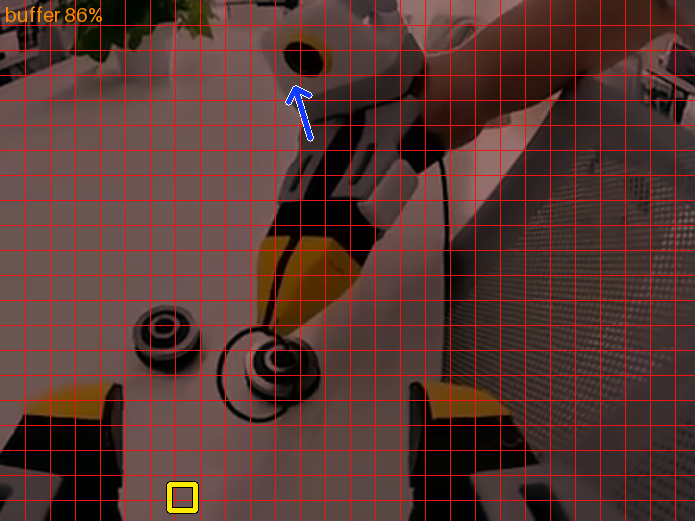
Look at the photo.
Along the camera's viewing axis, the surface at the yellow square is 16 centimetres out.
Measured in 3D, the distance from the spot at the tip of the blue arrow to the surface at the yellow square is 23 centimetres.
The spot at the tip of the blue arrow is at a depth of 20 centimetres.
